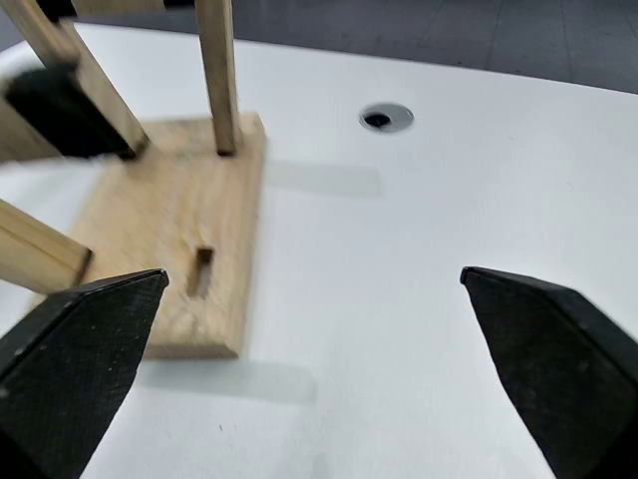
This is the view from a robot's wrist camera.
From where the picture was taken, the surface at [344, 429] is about 16.4 centimetres away.
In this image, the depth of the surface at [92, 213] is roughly 23.5 centimetres.
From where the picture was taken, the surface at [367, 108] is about 34.4 centimetres away.
